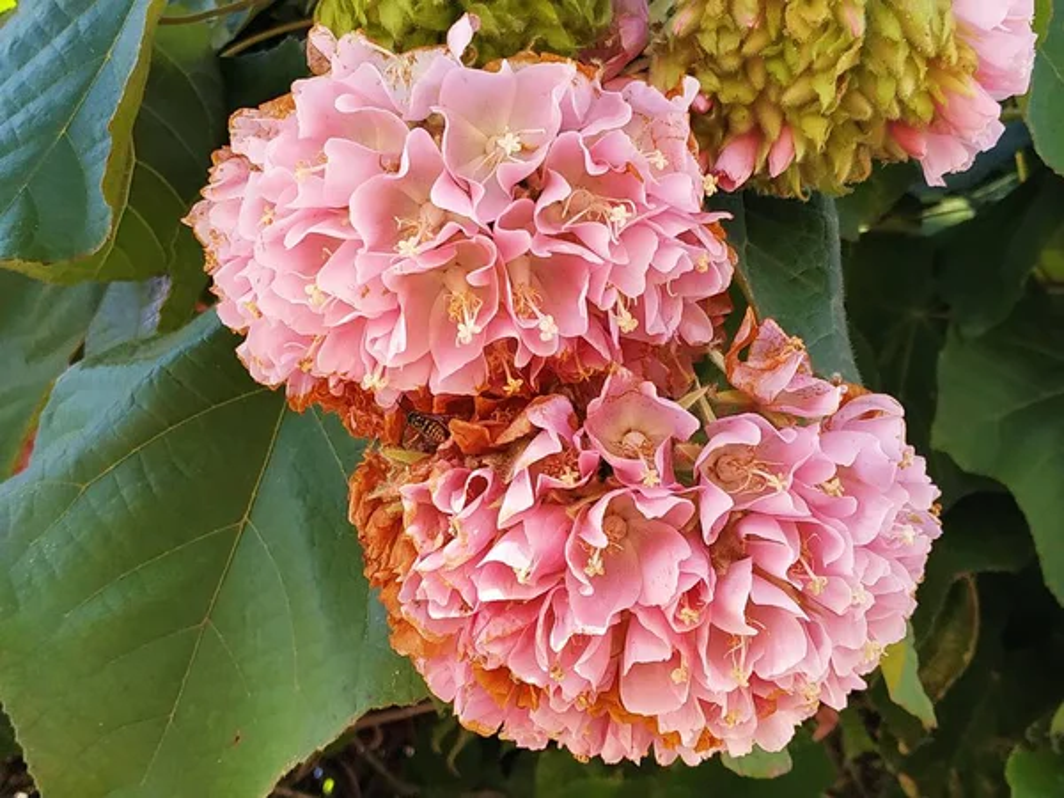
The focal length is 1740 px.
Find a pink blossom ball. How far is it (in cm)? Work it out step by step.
Pixel: (649, 570)
Endpoints: (378, 586), (926, 548)
Apparent span = √((926 - 378)² + (586 - 548)²) = 549 px
Actual span ≈ 13.5 cm
Distance = focal length × actual span / apparent span = 1740 × 13.5 / 549 = 42.8 cm
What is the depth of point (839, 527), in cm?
42.7
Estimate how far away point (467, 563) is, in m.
0.419
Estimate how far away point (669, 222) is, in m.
0.420
